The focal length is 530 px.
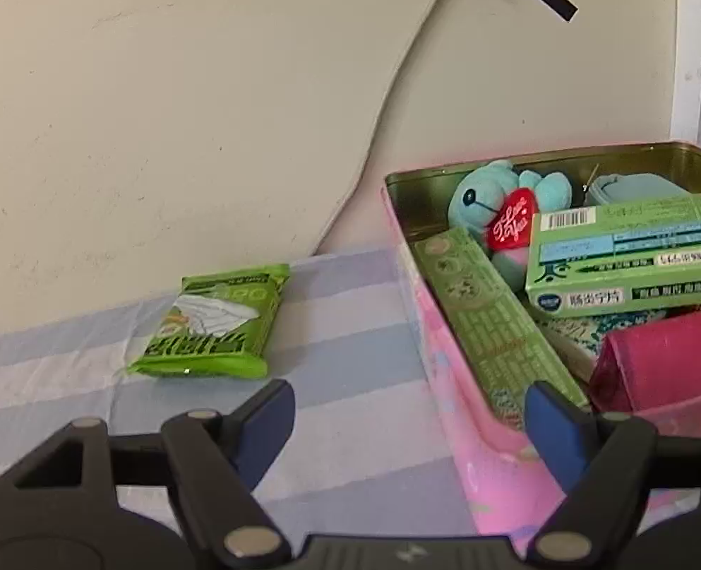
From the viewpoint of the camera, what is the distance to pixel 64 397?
12.69 inches

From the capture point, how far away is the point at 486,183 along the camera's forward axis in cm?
36.3

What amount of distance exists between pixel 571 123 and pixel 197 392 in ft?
1.359

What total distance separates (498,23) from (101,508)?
45.5 centimetres

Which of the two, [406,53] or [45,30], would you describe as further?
[406,53]

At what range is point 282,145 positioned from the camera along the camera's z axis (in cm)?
41.2

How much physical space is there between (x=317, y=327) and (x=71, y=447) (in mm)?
278

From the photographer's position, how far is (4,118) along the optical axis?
0.337 m

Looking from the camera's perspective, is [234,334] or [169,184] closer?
[234,334]

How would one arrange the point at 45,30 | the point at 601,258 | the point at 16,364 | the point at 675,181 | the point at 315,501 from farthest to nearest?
the point at 675,181
the point at 16,364
the point at 45,30
the point at 601,258
the point at 315,501

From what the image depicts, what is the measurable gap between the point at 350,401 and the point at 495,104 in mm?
302

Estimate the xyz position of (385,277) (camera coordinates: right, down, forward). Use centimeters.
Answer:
(2.7, -0.6, 41.1)

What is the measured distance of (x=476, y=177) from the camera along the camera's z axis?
1.235ft

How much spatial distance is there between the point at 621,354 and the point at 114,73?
38.3 centimetres

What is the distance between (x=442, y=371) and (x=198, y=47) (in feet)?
0.971

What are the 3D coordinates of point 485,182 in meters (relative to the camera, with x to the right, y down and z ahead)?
(0.096, -0.074, 0.366)

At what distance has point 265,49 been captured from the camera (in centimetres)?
37.2

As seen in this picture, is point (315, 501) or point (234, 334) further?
point (234, 334)

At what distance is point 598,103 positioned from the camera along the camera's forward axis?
0.465m

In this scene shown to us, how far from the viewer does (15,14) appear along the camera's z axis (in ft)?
0.989

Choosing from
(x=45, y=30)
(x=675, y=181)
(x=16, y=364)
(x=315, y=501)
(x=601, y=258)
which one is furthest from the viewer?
(x=675, y=181)

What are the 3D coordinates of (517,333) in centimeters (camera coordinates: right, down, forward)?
(8.4, 2.5, 25.7)

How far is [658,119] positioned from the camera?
49.1 centimetres
